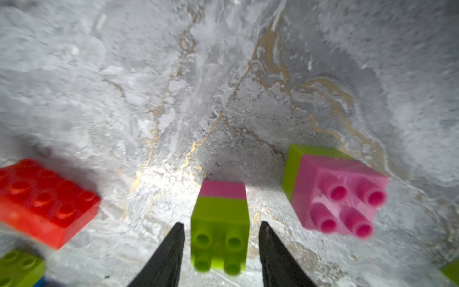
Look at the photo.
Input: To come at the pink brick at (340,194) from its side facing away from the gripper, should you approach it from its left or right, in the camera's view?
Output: Right.
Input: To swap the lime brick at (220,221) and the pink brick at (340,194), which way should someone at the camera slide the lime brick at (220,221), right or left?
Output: Right.
